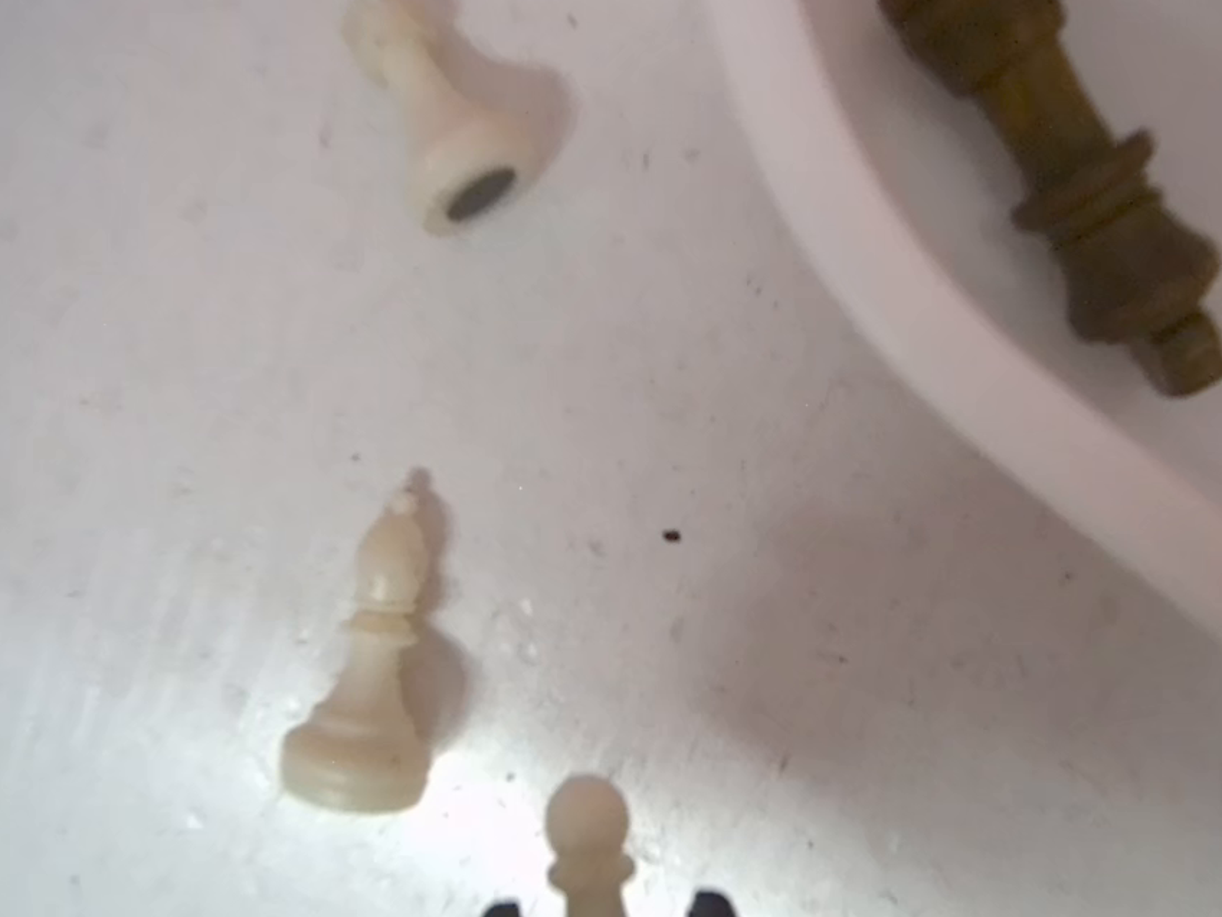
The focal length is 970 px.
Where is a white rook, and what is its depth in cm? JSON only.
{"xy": [448, 102], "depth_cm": 12.5}
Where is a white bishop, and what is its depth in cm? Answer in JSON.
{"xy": [374, 675], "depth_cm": 13.2}
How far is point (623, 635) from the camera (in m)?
0.134
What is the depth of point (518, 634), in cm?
13.6
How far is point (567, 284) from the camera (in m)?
0.131
